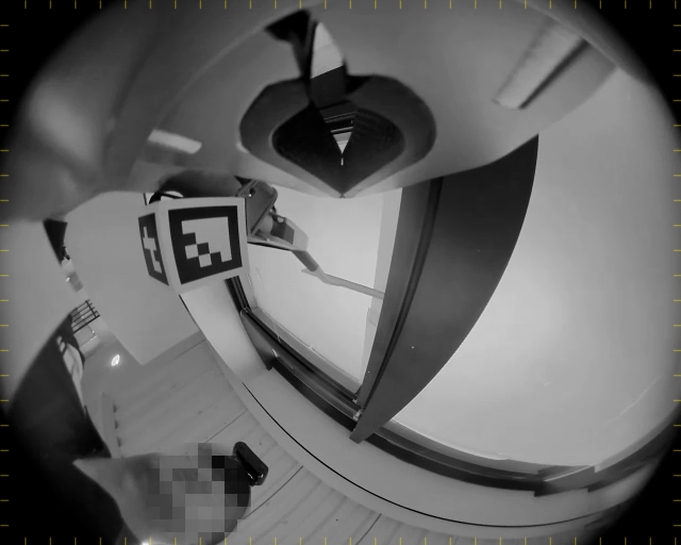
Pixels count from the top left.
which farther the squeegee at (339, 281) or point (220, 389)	Point (220, 389)
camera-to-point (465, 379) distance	0.266 meters
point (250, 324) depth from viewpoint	0.795 meters
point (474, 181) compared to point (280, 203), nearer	Point (474, 181)
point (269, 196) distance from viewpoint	0.133 meters
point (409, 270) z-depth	0.186 meters
